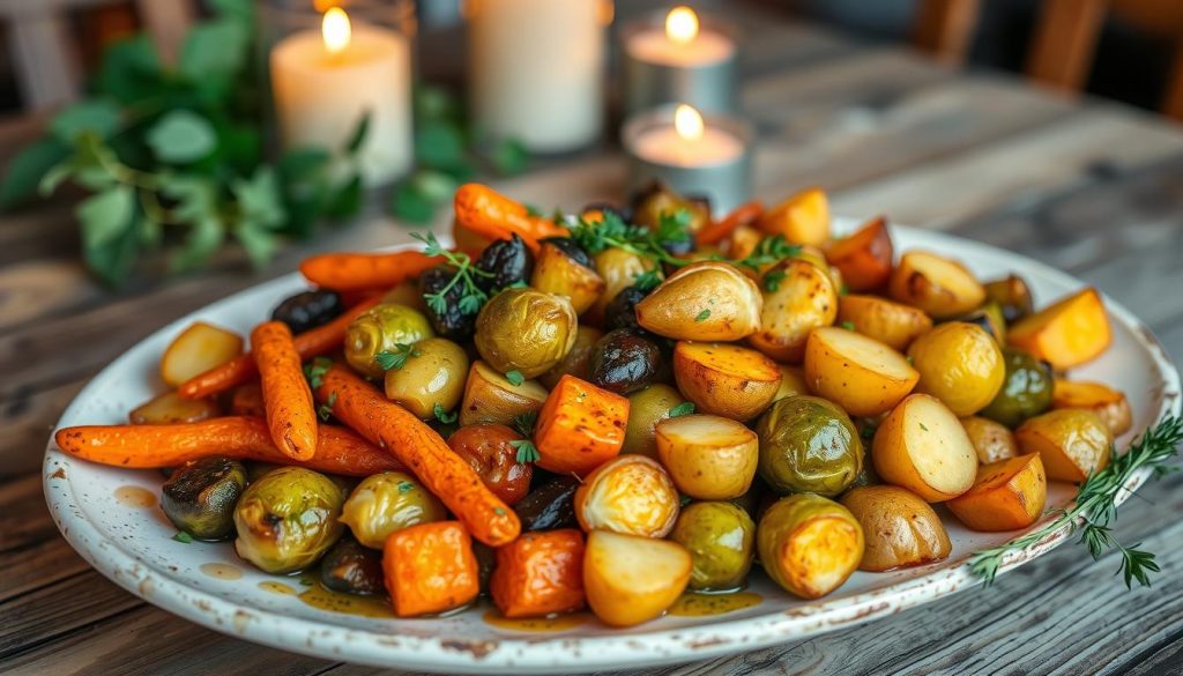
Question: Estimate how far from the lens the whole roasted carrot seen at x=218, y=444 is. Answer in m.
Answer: Close to 0.611 m.

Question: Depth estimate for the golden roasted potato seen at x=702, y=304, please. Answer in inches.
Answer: The golden roasted potato seen at x=702, y=304 sits about 23.6 in away.

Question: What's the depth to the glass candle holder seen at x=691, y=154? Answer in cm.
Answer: 91.1 cm from the camera.

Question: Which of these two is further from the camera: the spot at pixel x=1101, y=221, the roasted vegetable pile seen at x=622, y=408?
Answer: The spot at pixel x=1101, y=221 is more distant.

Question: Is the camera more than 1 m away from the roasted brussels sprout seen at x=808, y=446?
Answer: No.

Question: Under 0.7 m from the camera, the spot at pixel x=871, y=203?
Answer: No.

